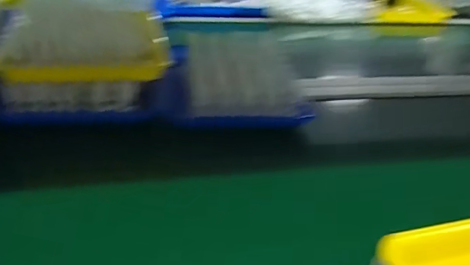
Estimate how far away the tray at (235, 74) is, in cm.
76.0
